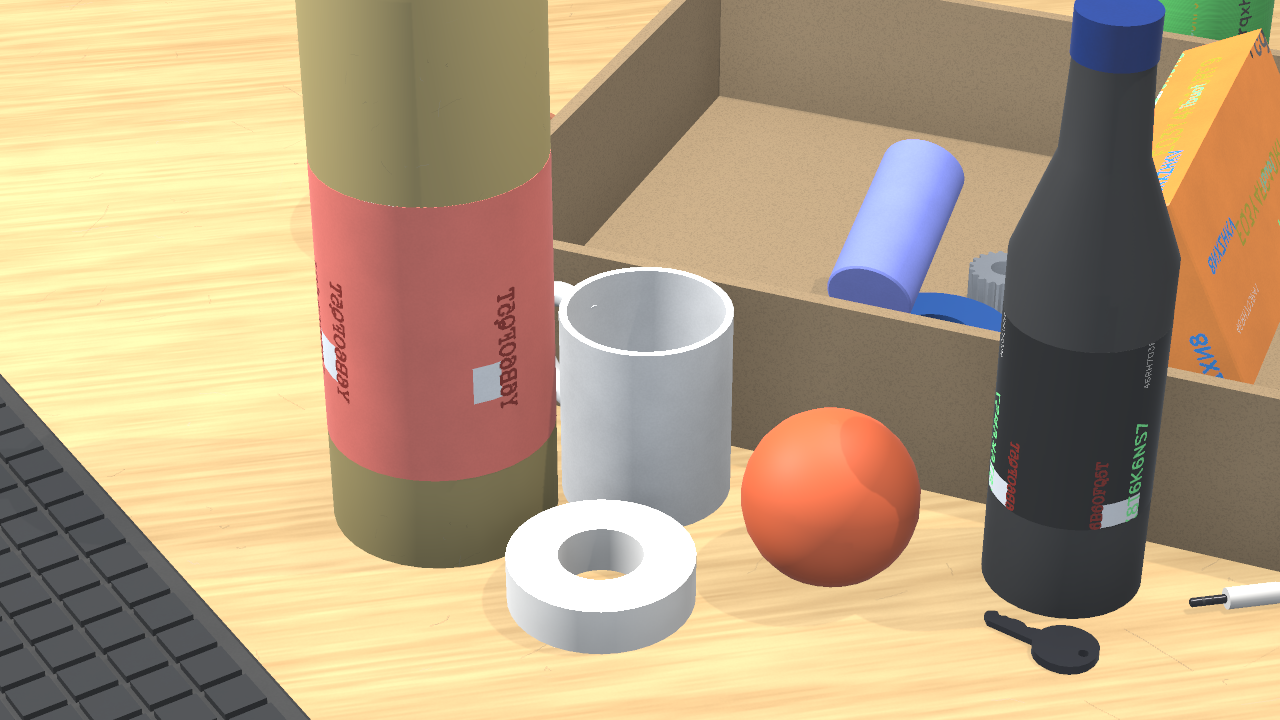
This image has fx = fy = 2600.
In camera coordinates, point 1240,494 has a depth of 38.4 inches.
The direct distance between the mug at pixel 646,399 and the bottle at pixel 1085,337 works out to 6.8 inches.
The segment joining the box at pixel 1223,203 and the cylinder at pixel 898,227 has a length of 5.3 inches.
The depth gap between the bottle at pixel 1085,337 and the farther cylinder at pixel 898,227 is 7.3 inches.
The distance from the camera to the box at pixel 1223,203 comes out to 42.3 inches.
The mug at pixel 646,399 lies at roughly 38.4 inches from the camera.
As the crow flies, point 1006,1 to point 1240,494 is 20.6 inches.
